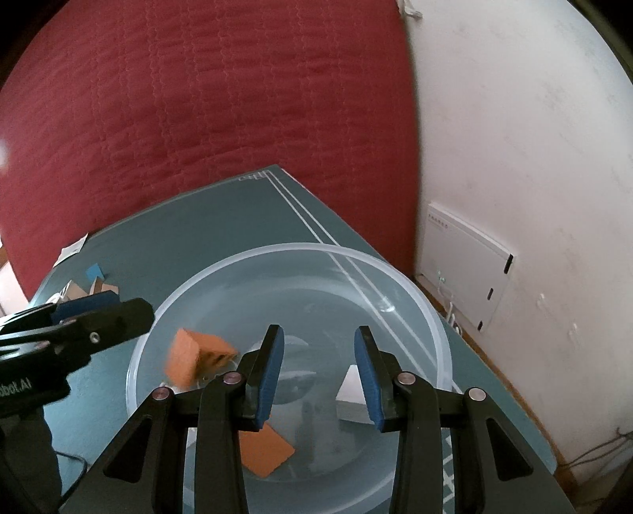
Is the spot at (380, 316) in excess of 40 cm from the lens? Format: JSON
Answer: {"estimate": false}
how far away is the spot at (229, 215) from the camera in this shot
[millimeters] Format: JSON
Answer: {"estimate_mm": 399}
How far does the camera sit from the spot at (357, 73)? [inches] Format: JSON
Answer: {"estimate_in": 21.6}
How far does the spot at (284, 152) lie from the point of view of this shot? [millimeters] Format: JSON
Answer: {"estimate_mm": 621}
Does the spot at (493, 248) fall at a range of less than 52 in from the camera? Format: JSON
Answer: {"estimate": true}
